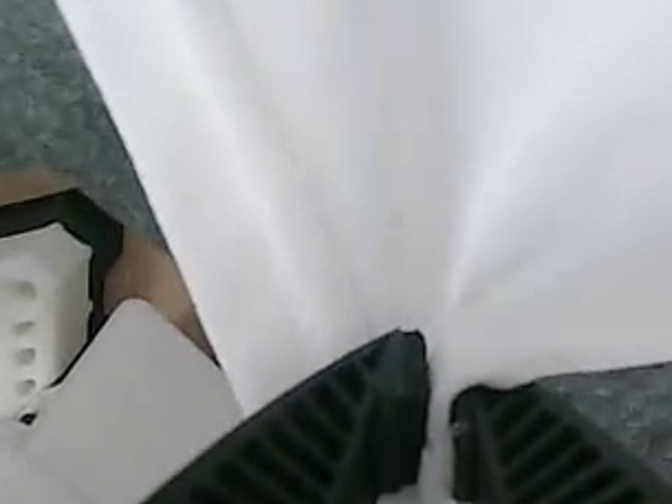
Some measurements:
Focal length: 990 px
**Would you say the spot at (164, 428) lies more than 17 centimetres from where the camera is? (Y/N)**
Y

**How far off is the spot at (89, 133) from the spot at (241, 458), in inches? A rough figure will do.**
5 inches

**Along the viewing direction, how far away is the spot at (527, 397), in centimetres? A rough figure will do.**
12 centimetres

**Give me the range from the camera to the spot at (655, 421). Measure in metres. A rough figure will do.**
0.22 metres

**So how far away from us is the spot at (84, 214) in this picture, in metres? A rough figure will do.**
0.23 metres

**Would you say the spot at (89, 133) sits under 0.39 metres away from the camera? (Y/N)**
Y

